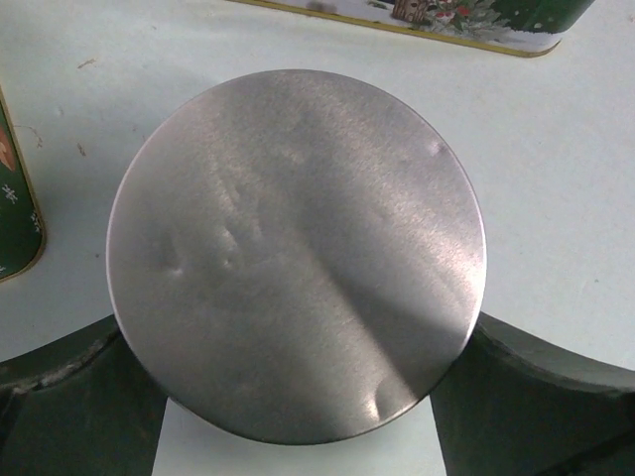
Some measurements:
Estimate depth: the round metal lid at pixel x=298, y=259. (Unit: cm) About 8.8cm
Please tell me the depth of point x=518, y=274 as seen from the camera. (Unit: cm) About 15.8cm
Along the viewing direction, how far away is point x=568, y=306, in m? About 0.156m
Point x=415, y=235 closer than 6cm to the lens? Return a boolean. False
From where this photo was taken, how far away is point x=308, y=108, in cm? About 9.5cm
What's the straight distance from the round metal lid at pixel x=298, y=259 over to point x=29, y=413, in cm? About 5.1cm
